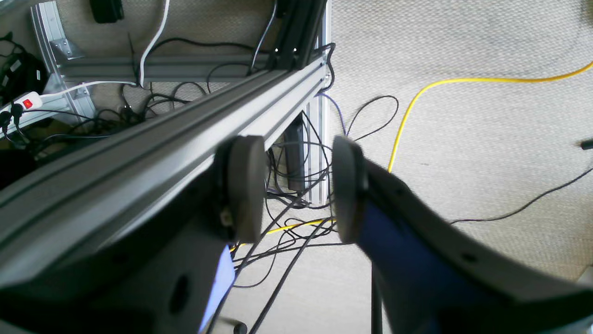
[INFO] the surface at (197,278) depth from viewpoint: 77 mm
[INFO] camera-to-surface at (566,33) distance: 450 mm
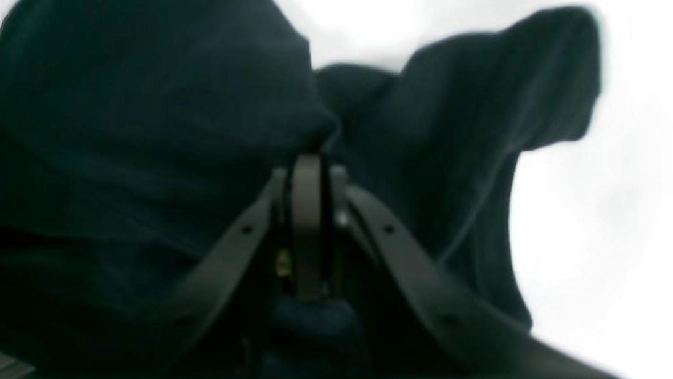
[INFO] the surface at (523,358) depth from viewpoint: 51 mm
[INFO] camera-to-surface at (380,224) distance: 85 mm
